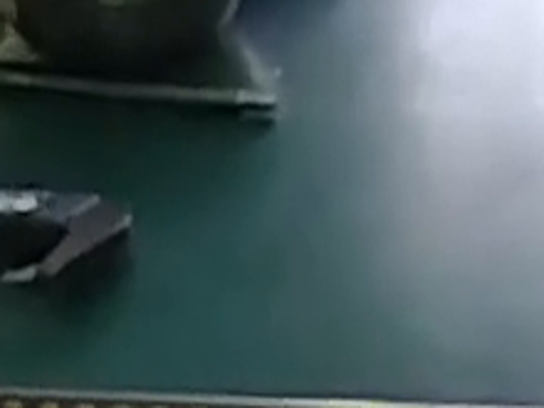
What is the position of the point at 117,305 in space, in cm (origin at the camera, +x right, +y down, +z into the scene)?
(-4.5, 3.0, 50.1)

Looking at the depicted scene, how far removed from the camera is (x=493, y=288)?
20.59 inches

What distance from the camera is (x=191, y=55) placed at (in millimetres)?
609

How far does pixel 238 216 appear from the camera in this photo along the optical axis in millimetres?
538

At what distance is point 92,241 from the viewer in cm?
50.0

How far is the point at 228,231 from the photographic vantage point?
53.0 centimetres

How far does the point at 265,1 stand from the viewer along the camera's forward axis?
0.650 metres

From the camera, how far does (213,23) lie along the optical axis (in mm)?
637

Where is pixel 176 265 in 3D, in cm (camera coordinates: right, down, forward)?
(-2.8, 1.8, 51.1)

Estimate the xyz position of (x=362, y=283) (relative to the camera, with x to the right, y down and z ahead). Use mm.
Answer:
(27, 23, 510)

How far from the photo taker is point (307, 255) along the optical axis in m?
0.520

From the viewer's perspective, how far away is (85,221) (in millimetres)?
510
